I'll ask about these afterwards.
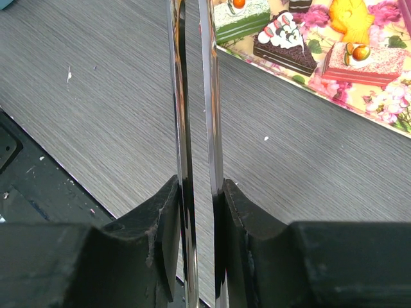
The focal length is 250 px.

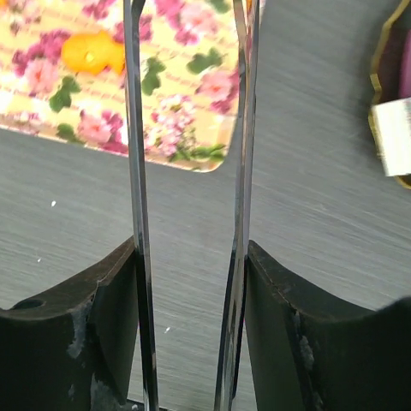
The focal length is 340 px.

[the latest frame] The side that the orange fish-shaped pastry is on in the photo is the left.
